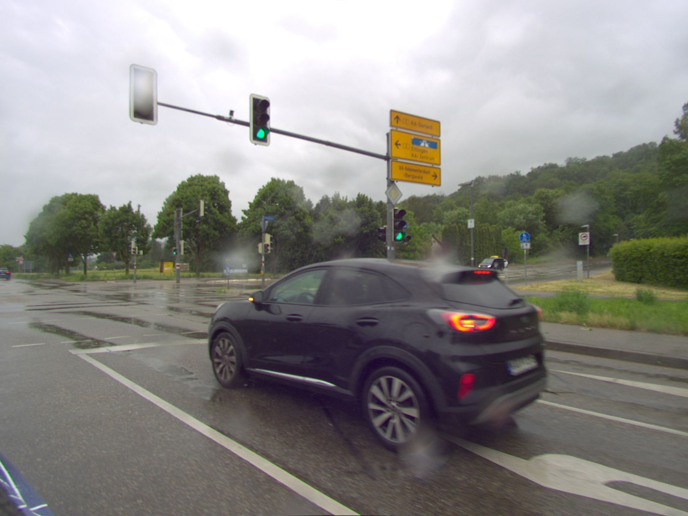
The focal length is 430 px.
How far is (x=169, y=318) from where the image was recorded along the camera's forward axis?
484 inches

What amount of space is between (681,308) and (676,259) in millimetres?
15618

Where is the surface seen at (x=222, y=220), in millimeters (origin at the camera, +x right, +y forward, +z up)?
(-14259, 50611, 4341)

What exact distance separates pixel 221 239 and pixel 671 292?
4461 cm

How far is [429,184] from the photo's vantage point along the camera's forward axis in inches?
618

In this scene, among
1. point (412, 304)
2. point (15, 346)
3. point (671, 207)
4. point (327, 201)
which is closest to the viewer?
point (412, 304)

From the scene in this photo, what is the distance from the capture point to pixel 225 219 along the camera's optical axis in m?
50.7

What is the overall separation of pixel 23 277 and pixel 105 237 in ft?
53.4

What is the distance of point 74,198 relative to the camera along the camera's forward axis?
6550 centimetres

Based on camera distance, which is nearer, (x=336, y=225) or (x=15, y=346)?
(x=15, y=346)

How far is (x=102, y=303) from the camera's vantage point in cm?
1777

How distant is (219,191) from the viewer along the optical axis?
50.8m

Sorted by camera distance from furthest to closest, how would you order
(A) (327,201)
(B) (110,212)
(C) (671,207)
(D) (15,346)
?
(C) (671,207) → (A) (327,201) → (B) (110,212) → (D) (15,346)

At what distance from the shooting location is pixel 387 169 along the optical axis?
15107 mm

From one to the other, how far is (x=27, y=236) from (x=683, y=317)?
85738 mm

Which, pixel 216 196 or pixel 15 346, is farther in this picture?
pixel 216 196

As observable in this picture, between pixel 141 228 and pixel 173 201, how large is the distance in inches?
289

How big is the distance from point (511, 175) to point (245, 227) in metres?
34.9

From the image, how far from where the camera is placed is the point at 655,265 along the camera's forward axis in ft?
79.9

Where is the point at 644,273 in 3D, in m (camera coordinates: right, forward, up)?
(18.22, 26.02, -0.92)

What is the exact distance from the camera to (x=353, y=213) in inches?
2200

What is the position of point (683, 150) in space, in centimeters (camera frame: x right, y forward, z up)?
(5895, 7445, 1819)

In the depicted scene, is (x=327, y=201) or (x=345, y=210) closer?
(x=345, y=210)
